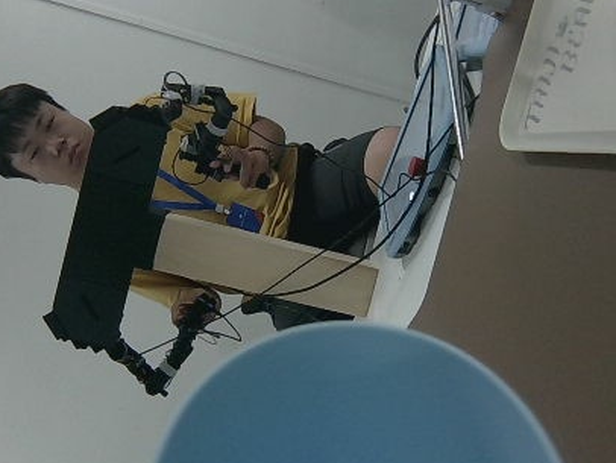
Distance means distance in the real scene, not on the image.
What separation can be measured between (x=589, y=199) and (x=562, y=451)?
0.145m

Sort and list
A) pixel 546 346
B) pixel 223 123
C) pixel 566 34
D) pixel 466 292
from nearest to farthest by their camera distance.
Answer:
1. pixel 546 346
2. pixel 566 34
3. pixel 466 292
4. pixel 223 123

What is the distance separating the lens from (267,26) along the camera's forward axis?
2442mm

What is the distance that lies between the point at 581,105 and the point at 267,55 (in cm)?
209.2

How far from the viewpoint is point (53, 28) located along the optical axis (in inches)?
92.11

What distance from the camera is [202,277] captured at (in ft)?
4.083

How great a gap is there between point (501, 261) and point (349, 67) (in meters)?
2.066

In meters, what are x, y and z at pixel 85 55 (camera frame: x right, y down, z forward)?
(-0.751, -0.595, 2.363)

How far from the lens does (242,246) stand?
1246 millimetres

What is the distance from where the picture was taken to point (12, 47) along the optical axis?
232.6 centimetres

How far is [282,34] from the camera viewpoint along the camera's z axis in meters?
2.453

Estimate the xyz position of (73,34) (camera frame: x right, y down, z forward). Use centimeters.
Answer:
(-78.9, -66.5, 235.1)

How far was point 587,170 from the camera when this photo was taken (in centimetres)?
42.9

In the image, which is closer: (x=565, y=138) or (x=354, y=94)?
(x=565, y=138)

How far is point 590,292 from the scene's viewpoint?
0.396 metres

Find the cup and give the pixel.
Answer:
(361, 451)

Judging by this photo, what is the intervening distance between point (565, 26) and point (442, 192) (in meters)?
0.516

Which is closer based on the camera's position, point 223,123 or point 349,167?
point 223,123
